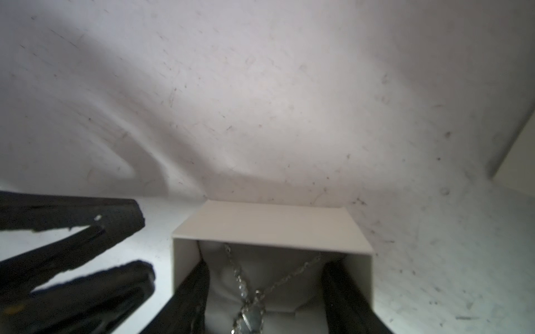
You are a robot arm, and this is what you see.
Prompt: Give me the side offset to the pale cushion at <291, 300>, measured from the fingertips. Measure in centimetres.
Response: right 1.2 cm

